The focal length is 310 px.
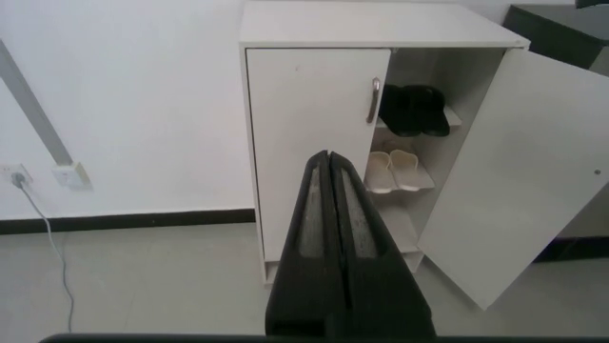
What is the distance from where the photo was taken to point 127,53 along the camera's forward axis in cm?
79.5

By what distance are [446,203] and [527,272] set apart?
641mm

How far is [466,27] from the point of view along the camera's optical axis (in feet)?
2.076

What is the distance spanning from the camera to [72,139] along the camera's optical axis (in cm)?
94.3

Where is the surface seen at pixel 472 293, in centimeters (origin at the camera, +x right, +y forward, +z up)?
(49.2, 89.2, -34.6)

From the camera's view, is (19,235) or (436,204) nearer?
(436,204)

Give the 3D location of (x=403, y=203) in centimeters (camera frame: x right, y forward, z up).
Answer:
(38.0, 116.7, -10.8)

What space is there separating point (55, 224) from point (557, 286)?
74.96 inches

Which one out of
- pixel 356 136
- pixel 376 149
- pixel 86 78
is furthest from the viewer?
pixel 376 149

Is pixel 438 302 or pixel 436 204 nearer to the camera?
pixel 436 204

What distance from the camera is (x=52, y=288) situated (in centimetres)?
104.7

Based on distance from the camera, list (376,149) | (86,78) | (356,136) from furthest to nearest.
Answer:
(376,149) > (86,78) > (356,136)

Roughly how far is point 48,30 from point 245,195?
0.721 metres

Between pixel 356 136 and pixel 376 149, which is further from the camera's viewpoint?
pixel 376 149

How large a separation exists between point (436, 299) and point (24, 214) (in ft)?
4.973

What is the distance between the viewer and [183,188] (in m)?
1.119

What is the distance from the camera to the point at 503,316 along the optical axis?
105.9cm

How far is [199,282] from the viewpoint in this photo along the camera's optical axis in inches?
42.56

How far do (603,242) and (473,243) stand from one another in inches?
32.73

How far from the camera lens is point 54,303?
39.85 inches

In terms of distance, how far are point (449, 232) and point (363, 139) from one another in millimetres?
442

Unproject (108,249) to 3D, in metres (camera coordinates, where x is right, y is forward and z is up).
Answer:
(-0.723, 1.152, -0.278)

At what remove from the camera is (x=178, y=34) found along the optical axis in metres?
0.779
